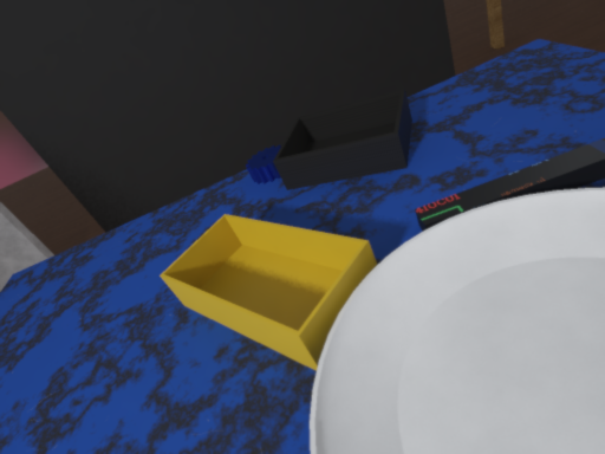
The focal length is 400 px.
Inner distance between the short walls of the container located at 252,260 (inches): 5.8 inches
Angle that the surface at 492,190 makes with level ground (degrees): 0 degrees
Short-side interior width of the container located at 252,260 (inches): 2.9 inches
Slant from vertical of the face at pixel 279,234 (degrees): 0 degrees
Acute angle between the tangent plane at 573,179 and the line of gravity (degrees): 0 degrees
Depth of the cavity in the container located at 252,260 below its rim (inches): 1.4 inches
